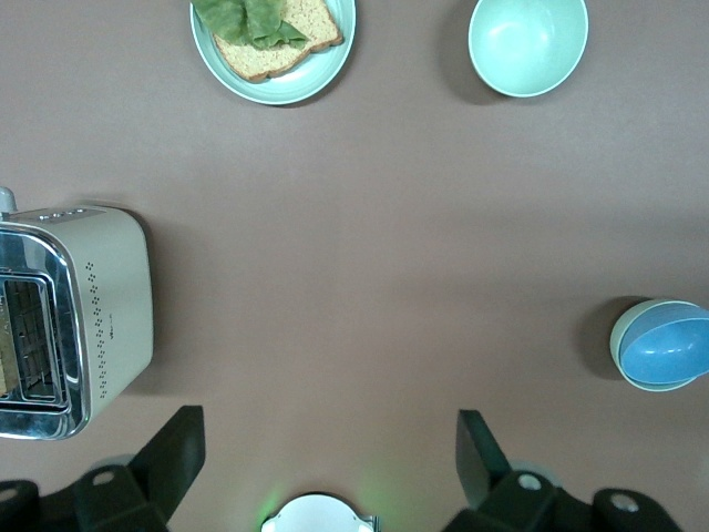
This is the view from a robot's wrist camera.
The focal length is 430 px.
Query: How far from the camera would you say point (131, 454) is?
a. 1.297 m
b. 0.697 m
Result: b
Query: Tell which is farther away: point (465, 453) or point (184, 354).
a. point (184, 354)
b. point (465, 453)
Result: a
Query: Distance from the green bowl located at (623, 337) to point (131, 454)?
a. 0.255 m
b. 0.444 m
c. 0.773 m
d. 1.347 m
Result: c
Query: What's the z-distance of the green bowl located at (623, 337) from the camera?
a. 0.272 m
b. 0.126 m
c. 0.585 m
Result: c
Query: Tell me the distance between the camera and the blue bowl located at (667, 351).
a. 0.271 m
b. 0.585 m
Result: b
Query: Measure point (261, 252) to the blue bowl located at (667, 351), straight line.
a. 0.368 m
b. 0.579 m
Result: b
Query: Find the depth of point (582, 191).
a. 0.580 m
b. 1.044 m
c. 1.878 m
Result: a
